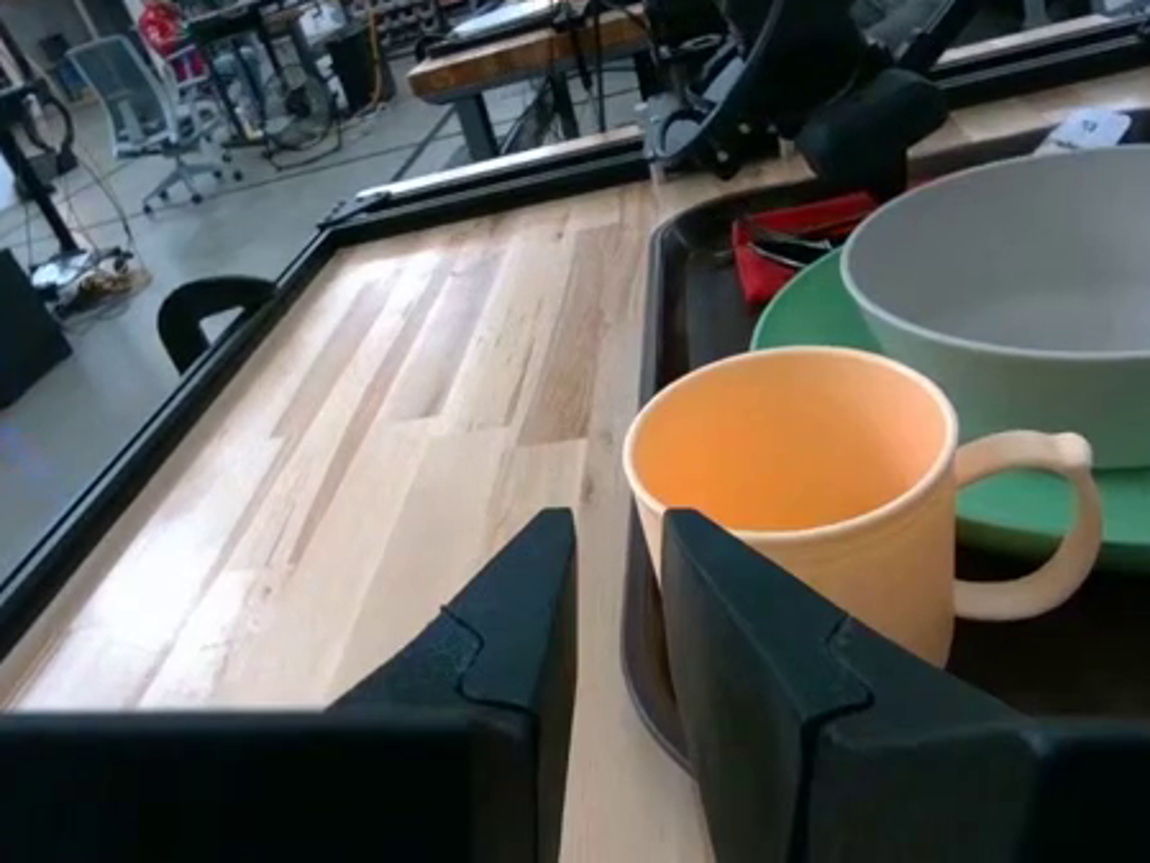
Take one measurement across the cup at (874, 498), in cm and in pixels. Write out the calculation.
Real span ~ 12.8 cm
Edge pixels: (639, 416), (1086, 573)
Apparent span = sqrt((1086 - 639)**2 + (573 - 416)**2) = 474 px
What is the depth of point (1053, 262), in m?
0.366
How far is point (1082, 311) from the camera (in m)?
0.358
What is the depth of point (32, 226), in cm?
428.8
